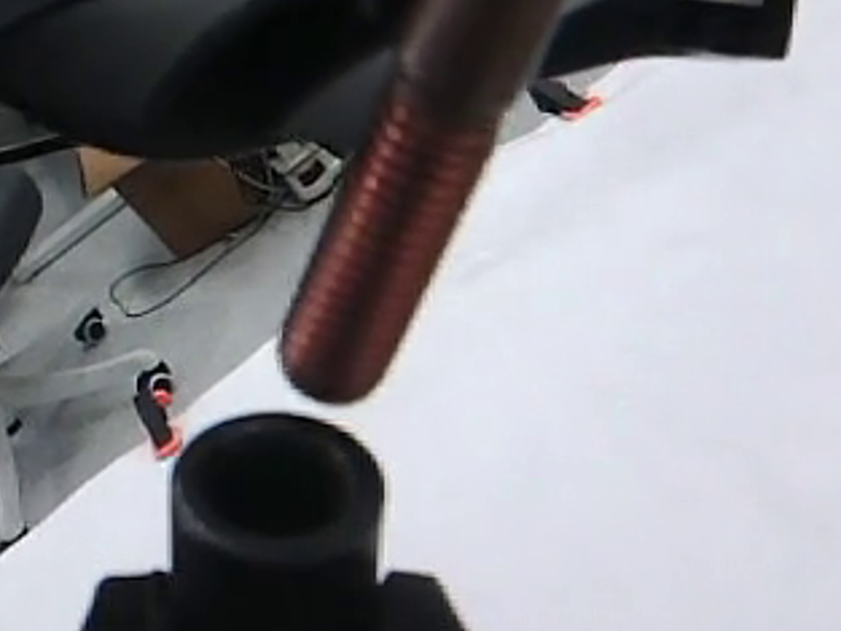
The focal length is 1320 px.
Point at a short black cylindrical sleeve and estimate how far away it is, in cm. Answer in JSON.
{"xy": [275, 613], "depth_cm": 10.0}
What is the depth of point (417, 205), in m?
0.10
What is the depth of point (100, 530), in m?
0.72
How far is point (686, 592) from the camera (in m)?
0.47
